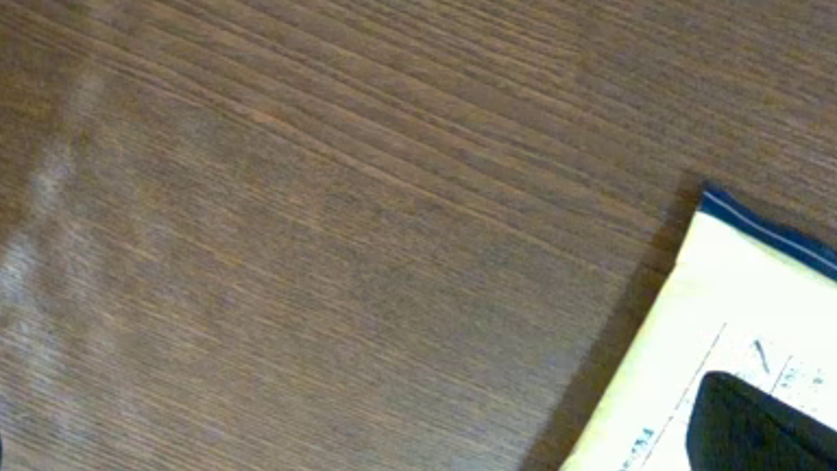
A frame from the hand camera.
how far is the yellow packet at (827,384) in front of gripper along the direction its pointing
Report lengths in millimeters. 81 millimeters.
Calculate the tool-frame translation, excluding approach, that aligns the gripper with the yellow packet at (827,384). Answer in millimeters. Right 136 millimeters, then down 70 millimeters.
